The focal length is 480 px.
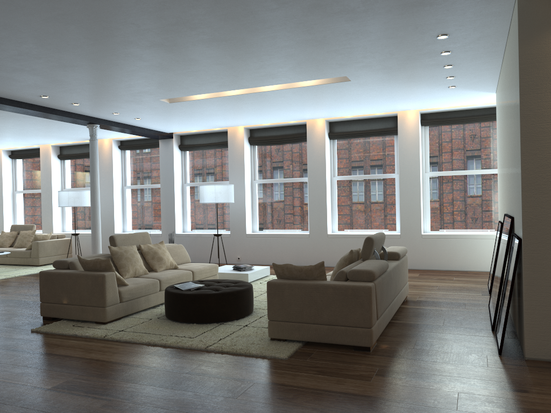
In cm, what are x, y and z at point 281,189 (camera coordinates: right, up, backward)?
(14, 37, -1045)

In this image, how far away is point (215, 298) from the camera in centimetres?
524

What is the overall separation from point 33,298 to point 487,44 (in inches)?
273

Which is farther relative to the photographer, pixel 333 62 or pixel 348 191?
pixel 348 191

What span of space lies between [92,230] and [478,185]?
730cm

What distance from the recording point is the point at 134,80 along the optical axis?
6.30 metres

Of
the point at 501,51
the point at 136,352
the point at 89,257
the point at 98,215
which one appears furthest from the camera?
the point at 98,215

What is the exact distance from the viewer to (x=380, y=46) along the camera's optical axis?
5.16 m

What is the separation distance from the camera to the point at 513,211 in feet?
15.5

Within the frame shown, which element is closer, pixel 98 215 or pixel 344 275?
pixel 344 275

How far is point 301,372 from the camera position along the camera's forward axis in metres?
3.73

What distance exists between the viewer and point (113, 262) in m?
6.29

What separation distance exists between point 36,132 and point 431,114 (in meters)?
8.25

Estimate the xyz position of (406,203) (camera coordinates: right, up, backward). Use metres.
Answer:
(2.50, 0.07, -9.12)

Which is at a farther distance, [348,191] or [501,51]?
[348,191]

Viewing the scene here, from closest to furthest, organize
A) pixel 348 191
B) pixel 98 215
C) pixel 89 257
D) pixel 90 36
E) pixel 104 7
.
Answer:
pixel 104 7, pixel 90 36, pixel 89 257, pixel 98 215, pixel 348 191

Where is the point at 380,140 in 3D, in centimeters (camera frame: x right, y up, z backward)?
(212, 133, -966)

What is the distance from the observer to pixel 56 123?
9.41 metres

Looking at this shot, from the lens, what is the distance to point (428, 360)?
13.0ft

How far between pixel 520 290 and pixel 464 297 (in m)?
2.38

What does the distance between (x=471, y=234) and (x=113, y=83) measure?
6.58 meters

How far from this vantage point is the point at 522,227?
12.8 feet

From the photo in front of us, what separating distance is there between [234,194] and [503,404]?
7.97m
